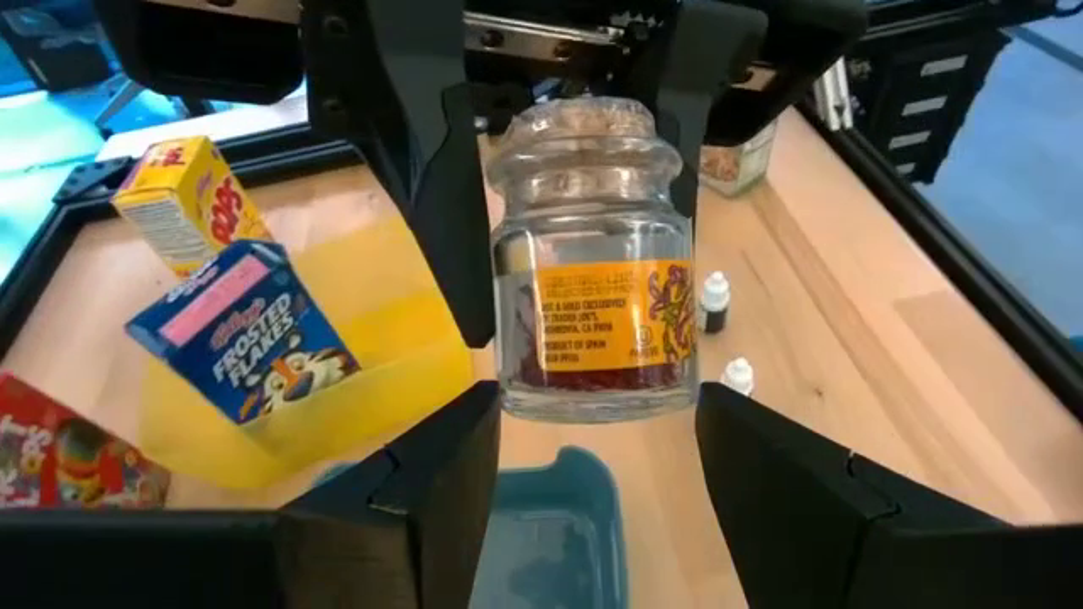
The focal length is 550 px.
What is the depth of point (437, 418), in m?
0.09
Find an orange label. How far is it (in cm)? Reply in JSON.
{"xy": [615, 305], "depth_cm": 9.2}
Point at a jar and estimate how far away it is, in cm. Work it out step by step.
Pixel: (593, 235)
Opposite edges: (584, 98), (600, 419)
Size in the image = √((600 − 584)² + (419 − 98)²) = 321 px
True size ≈ 5.7 cm
Depth = focal length × true size / size in the image = 550 × 5.7 / 321 = 9.8 cm
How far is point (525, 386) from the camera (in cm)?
9.6
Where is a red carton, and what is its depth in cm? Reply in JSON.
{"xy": [70, 466], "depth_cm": 27.8}
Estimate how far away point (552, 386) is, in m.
0.09
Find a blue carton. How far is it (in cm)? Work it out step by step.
Pixel: (239, 330)
Opposite edges: (195, 273), (279, 406)
Size in the image = √((279 − 195)² + (406 − 273)²) = 157 px
True size ≈ 8.6 cm
Depth = focal length × true size / size in the image = 550 × 8.6 / 157 = 30.1 cm
